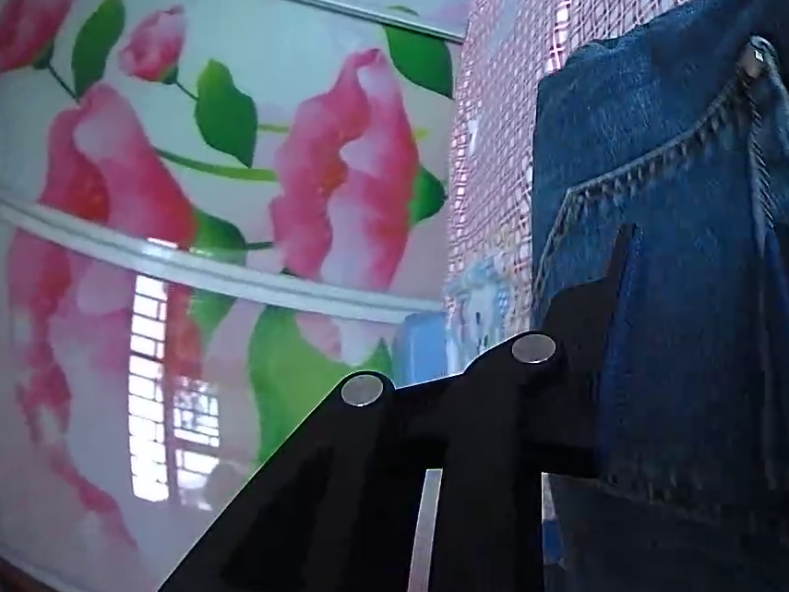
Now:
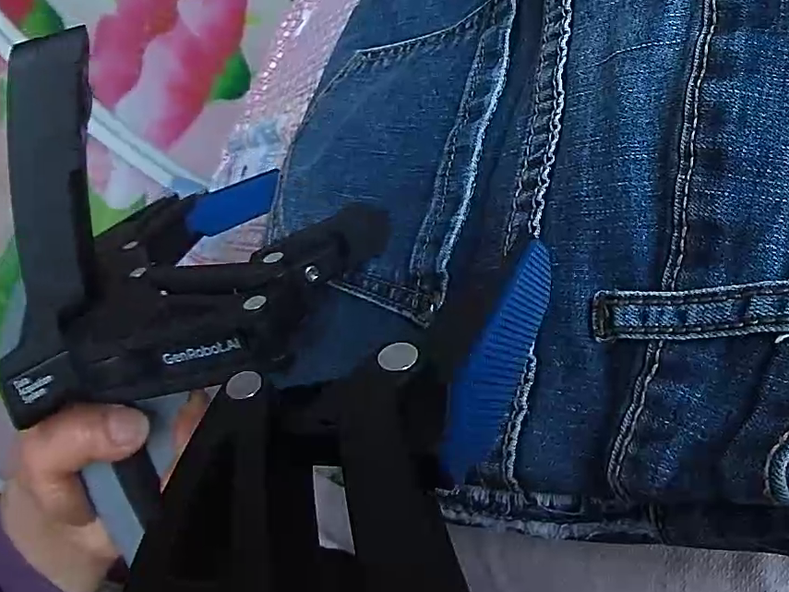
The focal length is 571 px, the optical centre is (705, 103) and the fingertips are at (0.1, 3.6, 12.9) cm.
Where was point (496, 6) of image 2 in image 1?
[750, 91]
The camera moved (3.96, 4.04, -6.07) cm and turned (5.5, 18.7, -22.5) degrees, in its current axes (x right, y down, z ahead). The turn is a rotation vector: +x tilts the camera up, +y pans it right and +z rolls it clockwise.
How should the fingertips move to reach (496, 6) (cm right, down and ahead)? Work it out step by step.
Match in image 1: (750, 91)
Lens distortion: small
Corrected for the turn = (750, 91) rotated by (-5.5, -18.7, 22.5) degrees = (555, 127)
Disparity in y = 127 − 6 = 121 px
Pixels from centre = 127 − 103 = 24 px
Depth = (focal length × move down − pixels from centre × move ahead) ÷ disparity = (571 × 4.04 − 24 × (-6.07)) ÷ 121 = (2306.84 − (-145.68)) ÷ 121 = 2452.52 ÷ 121 = 20.3 cm
Right of the camera ≈ -7.9 cm
Down from the camera ≈ -3.7 cm
From the fingertips = (right, down, depth) − fingertips = (-7.9, -3.7, 20.3) − (0.1, 3.6, 12.9) = (-8.0, -7.3, 7.4) cm
Between the fingers? no
